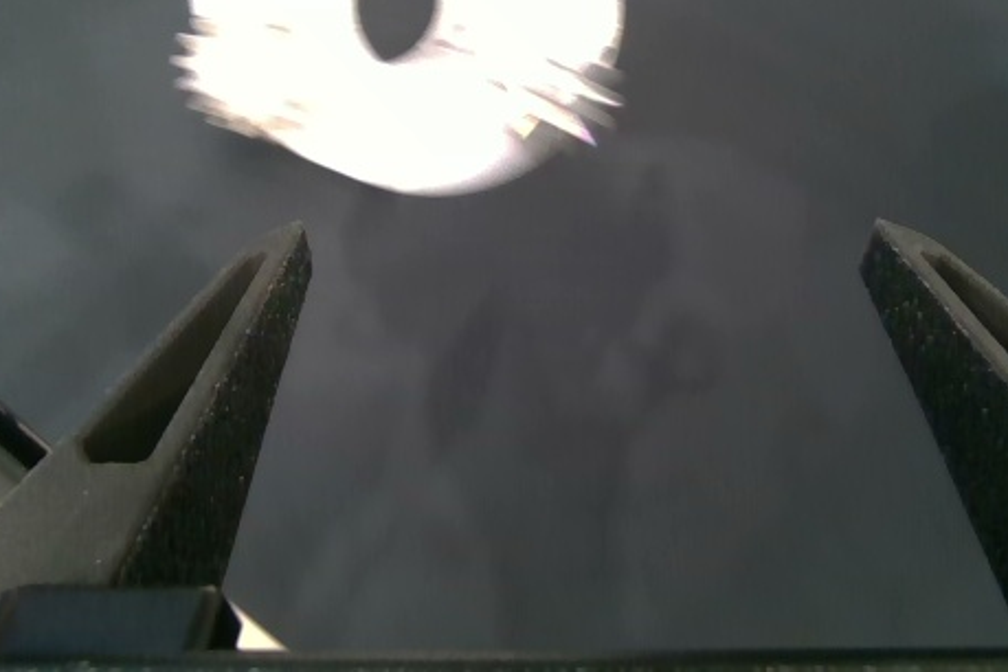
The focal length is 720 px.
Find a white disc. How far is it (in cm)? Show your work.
Location: (416, 121)
Opposite edges: (196, 37), (618, 37)
Span in the image = 618 - 196 = 422 px
Physical span ≈ 16.5 cm
Depth = focal length × physical span / span in the image = 720 × 16.5 / 422 = 28.2 cm
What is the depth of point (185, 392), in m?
0.09
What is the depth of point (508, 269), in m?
0.31
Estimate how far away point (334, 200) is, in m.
0.30
